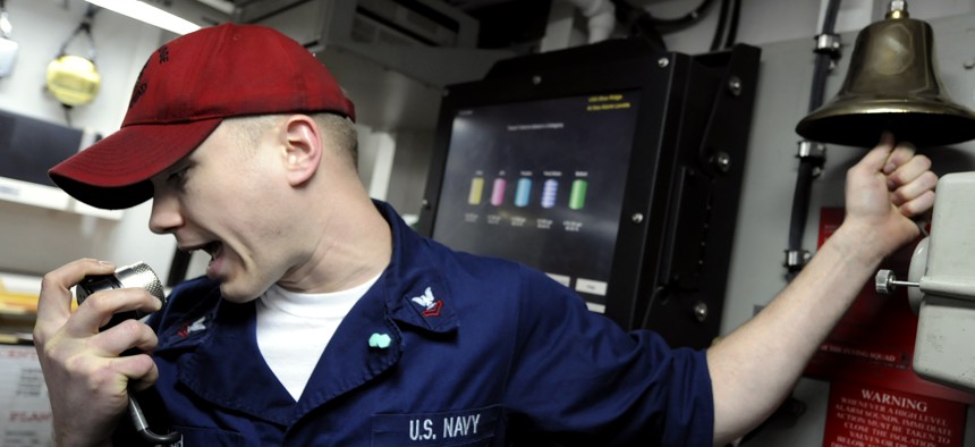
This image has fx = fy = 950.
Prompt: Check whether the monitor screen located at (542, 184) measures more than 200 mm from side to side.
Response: yes

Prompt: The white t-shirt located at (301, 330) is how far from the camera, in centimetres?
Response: 93.9 cm

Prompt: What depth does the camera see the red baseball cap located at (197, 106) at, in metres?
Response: 0.873 m

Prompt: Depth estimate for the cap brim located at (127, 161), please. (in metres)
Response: 0.860 m

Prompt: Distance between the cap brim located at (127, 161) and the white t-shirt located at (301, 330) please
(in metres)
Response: 0.230 m

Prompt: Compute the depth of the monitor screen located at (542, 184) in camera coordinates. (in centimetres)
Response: 121.1 cm

